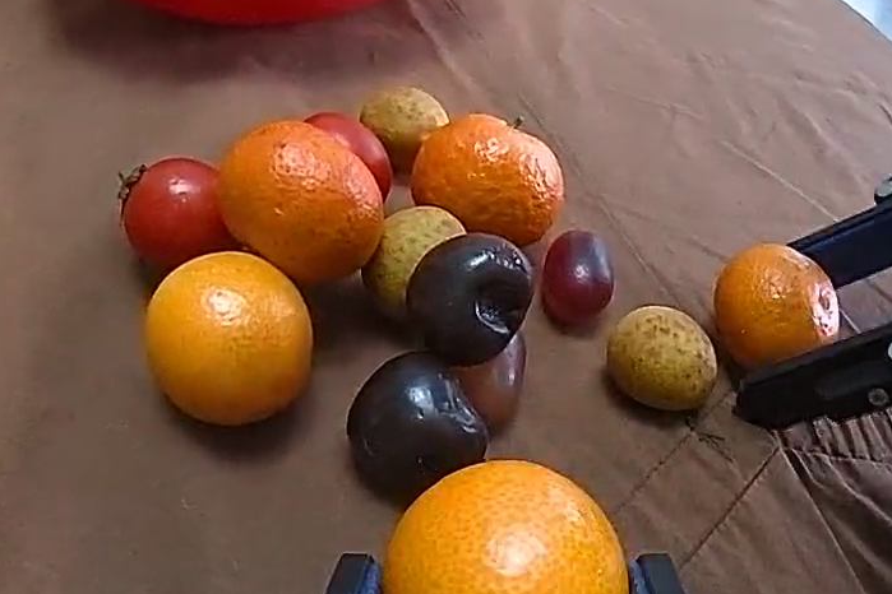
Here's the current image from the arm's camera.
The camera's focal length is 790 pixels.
is a 1cm opening between the fingers too small for the yellow-brown round fruit at [657, 352]? Write 1 for yes and 0 for no.
1
Toward which side of the image, left or right, must the yellow-brown round fruit at [657, 352] move to be horizontally centred?
left
